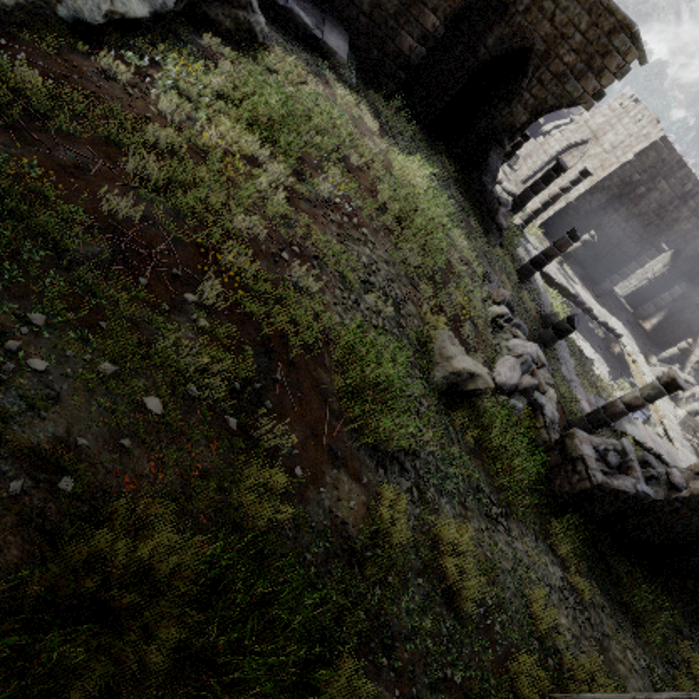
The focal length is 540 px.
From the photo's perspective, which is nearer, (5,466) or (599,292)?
(5,466)

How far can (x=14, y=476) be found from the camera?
116 inches

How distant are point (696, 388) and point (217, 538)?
31623 mm

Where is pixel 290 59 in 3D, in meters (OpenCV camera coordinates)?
(-1.34, -6.47, 12.29)

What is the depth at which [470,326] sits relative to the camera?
1185 centimetres

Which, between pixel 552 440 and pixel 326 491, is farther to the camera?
pixel 552 440

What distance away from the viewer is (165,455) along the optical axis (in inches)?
153

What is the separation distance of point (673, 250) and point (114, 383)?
118 ft

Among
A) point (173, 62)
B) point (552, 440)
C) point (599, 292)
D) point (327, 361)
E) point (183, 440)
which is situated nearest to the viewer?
point (183, 440)

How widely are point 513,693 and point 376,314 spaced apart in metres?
5.50

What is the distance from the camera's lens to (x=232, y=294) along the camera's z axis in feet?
17.3

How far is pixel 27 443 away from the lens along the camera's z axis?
311 cm

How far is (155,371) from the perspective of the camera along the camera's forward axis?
4152mm

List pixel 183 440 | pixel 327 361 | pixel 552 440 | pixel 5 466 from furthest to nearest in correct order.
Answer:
pixel 552 440, pixel 327 361, pixel 183 440, pixel 5 466

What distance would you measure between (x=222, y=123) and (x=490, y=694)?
26.7 feet

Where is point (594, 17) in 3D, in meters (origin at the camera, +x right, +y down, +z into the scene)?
(7.41, -10.06, 17.11)

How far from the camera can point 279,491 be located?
467cm

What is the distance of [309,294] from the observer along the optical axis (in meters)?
6.55

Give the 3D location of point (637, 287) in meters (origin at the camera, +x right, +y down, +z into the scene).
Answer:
(17.69, -3.74, 33.91)

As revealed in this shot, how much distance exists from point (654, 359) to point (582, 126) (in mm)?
13630

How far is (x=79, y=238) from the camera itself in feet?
14.5

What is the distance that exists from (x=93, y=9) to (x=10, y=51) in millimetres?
1761

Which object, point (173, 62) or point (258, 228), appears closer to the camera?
point (258, 228)
